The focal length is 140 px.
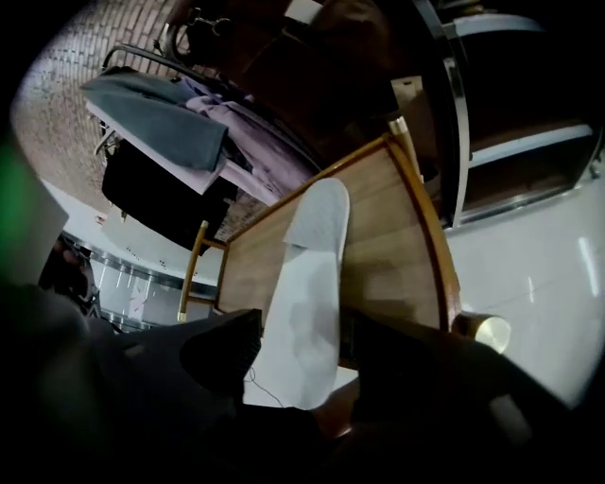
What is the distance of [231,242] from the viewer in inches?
21.91

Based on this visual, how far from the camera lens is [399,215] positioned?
0.464ft

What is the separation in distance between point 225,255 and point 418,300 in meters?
0.612

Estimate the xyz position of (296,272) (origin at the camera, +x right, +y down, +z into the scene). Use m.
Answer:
(-0.011, 0.039, 0.186)

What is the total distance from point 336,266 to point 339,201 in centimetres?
9.5

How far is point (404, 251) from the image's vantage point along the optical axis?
12.8 centimetres

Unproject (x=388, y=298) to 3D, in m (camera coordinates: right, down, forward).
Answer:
(0.083, 0.054, 0.124)

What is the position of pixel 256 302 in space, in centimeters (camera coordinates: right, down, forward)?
(-10.5, 13.2, 29.3)

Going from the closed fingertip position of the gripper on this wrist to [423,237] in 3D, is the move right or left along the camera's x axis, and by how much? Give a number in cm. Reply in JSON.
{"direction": "right", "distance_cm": 12.3}

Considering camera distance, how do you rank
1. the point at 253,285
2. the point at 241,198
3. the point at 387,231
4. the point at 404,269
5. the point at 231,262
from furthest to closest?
the point at 241,198 → the point at 231,262 → the point at 253,285 → the point at 387,231 → the point at 404,269

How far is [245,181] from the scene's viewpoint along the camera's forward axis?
1.557 ft

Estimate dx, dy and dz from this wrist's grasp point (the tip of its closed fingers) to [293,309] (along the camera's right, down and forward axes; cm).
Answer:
(-0.6, 2.8, 5.9)

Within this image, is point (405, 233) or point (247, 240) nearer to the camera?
point (405, 233)

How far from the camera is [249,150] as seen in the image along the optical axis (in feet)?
1.078

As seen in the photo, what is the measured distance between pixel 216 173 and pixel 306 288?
13.75 inches

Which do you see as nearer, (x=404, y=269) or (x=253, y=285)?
(x=404, y=269)

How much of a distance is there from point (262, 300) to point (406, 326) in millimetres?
258

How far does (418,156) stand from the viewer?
0.751 ft

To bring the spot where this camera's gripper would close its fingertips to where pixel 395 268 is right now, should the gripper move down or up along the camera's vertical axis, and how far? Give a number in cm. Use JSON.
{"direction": "up", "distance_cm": 2.7}

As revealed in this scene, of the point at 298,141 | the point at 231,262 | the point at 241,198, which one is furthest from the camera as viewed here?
the point at 241,198

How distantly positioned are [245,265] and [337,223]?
312 mm

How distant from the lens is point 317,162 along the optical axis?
1.389ft

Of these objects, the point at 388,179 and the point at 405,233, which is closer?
the point at 405,233

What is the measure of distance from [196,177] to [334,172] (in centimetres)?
33.7

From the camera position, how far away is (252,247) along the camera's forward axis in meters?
0.391

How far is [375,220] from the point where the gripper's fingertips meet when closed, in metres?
0.134

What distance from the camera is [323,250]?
17.0 cm
